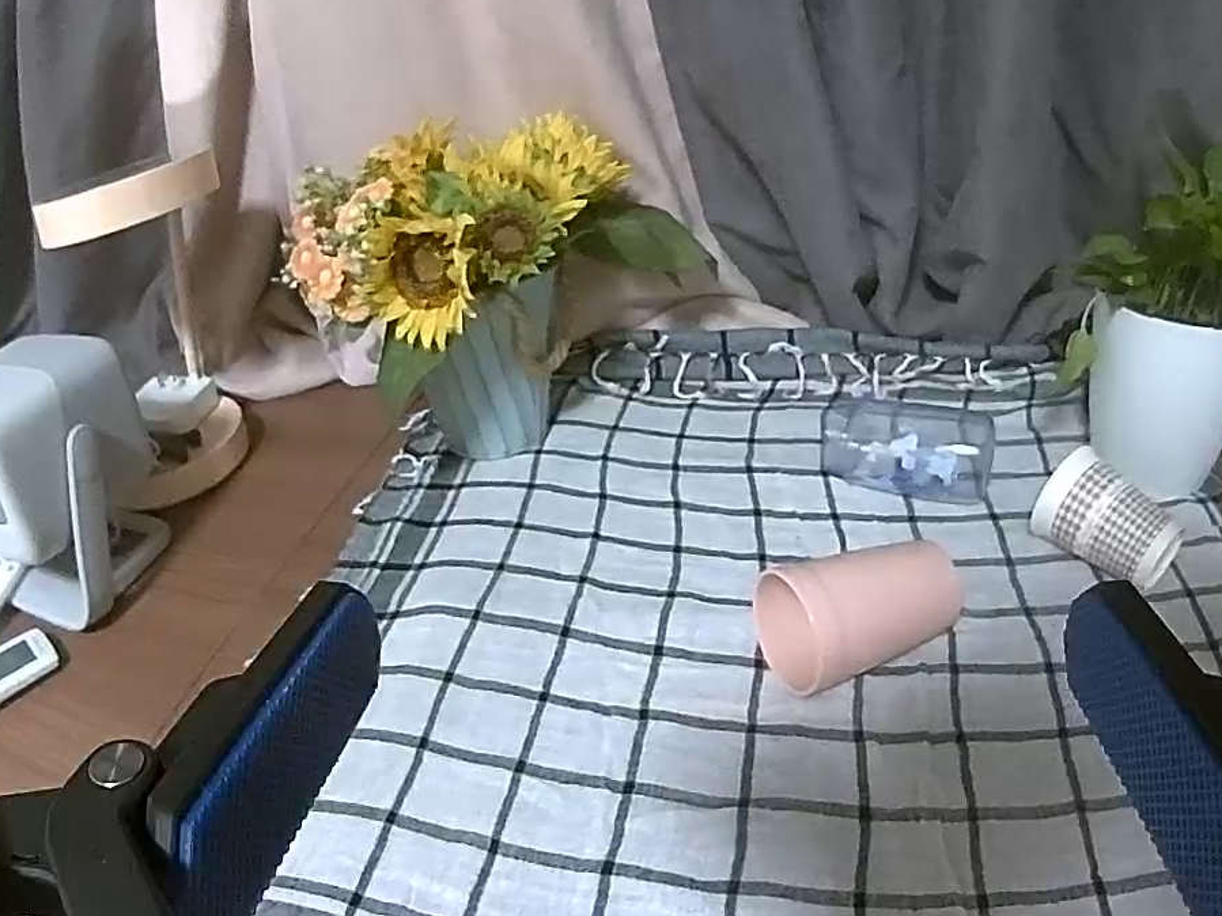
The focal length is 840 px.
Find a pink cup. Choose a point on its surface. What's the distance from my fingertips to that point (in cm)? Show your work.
Where the fingertips would meet: at (719, 566), depth ≈ 13.1 cm
Pink cup: at (848, 614), depth ≈ 41.5 cm
Forward = object depth − fingertip depth = 41.5 − 13.1 = 28.4 cm
Right of the fingertips ≈ 6.7 cm
Down from the fingertips ≈ 10.3 cm
Distance = √(forward² + right² + down²) = √(28.4² + 6.7² + 10.3²) = 30.9 cm
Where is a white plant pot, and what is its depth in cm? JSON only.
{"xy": [1165, 388], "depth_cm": 53.8}
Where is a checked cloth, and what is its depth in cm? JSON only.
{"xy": [598, 878], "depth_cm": 32.7}
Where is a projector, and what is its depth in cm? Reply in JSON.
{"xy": [25, 449], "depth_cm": 40.0}
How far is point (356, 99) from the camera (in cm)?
66.5
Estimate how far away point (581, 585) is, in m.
0.527
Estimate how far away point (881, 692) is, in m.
0.434
